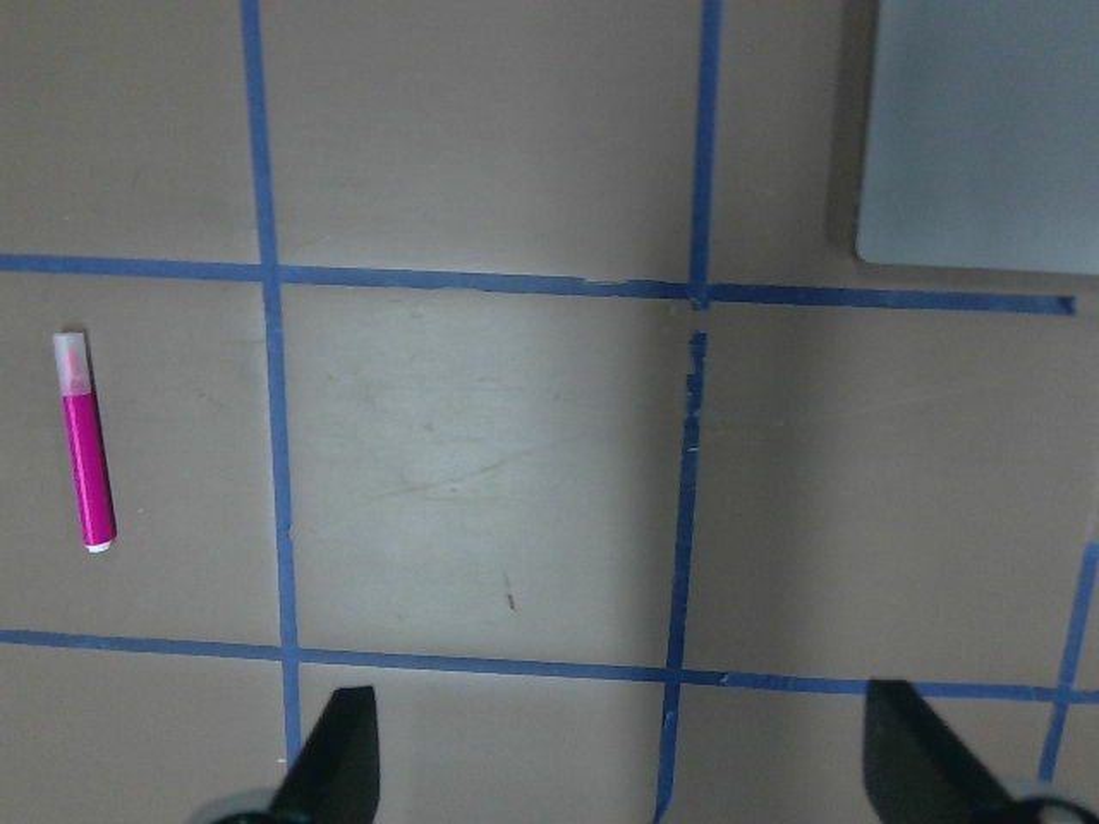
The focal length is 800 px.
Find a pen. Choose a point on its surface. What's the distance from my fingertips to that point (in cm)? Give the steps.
Where the fingertips would meet: at (615, 700), depth ≈ 16.0 cm
Pen: at (83, 443), depth ≈ 44.8 cm
Ahead = object depth - fingertip depth = 44.8 - 16.0 = 28.8 cm
Right of the fingertips ≈ -27.8 cm
Down from the fingertips ≈ -4.1 cm
Total distance = √(ahead² + right² + down²) = √(28.8² + (-27.8)² + (-4.1)²) = 40.2 cm
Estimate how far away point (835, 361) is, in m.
0.436
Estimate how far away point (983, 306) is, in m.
0.426
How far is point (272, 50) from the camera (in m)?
0.394
